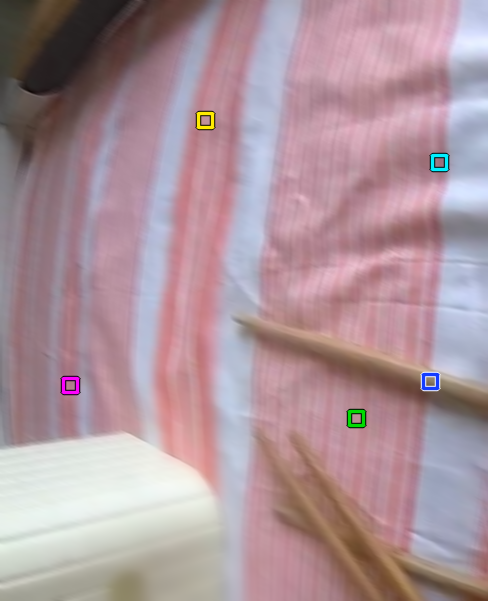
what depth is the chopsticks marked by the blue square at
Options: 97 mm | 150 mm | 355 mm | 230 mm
150 mm
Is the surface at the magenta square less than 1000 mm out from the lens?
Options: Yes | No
Yes
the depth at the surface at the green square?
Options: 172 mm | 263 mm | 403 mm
172 mm
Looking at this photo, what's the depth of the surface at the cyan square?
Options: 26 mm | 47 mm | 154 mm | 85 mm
154 mm
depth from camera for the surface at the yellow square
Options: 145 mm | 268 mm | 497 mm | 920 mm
268 mm
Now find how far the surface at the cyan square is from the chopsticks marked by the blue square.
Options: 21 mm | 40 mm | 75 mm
75 mm
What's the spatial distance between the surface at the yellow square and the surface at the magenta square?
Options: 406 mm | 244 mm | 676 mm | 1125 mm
244 mm
